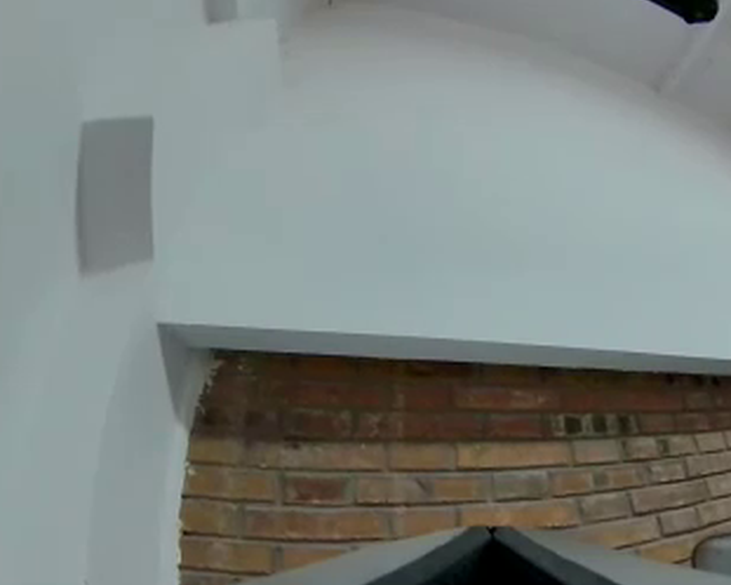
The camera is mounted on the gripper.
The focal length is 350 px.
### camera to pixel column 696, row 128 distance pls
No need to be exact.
121 cm

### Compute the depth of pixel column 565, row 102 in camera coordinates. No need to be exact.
106 cm

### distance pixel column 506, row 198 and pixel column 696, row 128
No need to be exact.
151 cm

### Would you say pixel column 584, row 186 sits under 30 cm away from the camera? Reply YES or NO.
NO

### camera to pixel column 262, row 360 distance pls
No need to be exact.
69 cm

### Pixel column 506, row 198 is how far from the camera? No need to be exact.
73 cm

